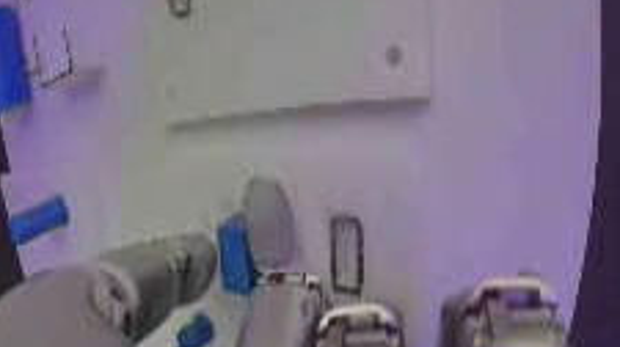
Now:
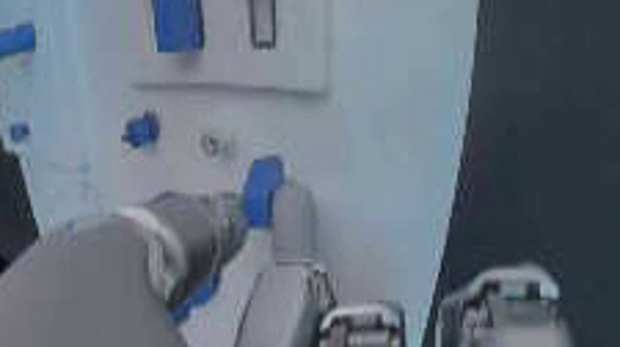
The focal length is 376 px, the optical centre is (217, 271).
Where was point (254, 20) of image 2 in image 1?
[335, 265]
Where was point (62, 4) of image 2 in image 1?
[96, 188]
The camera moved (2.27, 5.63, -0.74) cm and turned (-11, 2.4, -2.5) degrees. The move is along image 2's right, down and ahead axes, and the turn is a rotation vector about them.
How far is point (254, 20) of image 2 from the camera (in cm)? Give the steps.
In image 1: (335, 265)
Lens distortion: too large to triangulate
Estimated depth: about 13.9 cm
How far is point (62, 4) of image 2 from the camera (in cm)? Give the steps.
In image 1: (96, 188)
Lens distortion: too large to triangulate
Estimated depth: about 20.9 cm
